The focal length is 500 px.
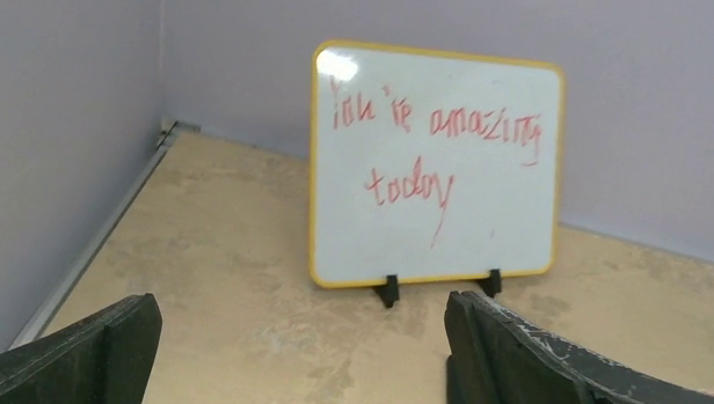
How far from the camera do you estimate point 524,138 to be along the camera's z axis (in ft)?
2.150

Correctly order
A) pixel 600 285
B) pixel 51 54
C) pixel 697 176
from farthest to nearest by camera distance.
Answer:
pixel 697 176 > pixel 600 285 > pixel 51 54

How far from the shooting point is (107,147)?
595 millimetres

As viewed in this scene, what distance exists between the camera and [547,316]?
65.7cm

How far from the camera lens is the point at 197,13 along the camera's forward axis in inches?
27.36

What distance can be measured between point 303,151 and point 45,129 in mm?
400

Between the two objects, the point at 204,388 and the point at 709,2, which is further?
the point at 709,2

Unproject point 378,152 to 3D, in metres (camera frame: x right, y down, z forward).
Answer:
(0.024, -0.057, 0.581)

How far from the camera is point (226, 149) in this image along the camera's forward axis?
0.762 metres

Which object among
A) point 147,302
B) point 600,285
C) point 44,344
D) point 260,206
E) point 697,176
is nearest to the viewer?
point 44,344

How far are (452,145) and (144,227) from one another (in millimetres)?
391

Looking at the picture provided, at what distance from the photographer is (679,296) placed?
763mm

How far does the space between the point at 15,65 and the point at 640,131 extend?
78.5 cm

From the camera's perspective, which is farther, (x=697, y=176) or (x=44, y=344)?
(x=697, y=176)

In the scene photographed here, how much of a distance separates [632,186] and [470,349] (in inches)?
31.15

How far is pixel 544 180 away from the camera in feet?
2.204

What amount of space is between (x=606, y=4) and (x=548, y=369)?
694mm

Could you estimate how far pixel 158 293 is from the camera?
20.85 inches

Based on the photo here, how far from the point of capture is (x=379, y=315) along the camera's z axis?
1.924ft

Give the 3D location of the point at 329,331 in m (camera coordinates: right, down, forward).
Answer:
(-0.031, 0.145, 0.550)

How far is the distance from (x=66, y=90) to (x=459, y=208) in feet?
1.497

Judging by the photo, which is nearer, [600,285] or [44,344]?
[44,344]

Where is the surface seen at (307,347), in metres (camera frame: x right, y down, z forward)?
(-0.053, 0.156, 0.527)
